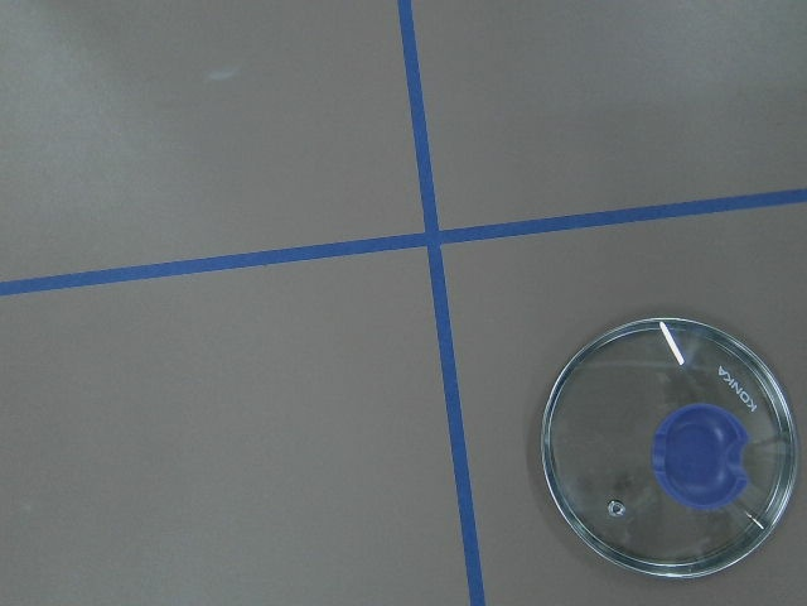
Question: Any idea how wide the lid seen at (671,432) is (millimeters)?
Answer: 174 millimeters.

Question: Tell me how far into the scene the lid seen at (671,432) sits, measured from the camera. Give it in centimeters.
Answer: 36.5 centimeters.

